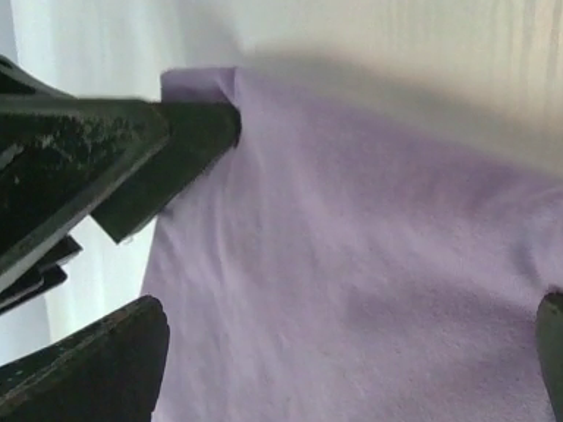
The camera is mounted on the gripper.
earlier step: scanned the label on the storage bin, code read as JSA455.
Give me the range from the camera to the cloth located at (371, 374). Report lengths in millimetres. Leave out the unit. 195
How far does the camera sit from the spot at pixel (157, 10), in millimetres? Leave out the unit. 327
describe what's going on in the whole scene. a black gripper reaches in from the left, with its tip at the edge of a soft purple fabric. the fabric is spread over a pale surface and has a few gentle wrinkles. more dark gripper parts show at the lower left and right edges of the view.
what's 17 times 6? it's 102
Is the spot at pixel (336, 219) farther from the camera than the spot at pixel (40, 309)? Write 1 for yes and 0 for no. 0
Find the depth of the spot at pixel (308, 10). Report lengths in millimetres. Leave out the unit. 218
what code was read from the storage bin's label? the code read from the bin's label was JSA455.
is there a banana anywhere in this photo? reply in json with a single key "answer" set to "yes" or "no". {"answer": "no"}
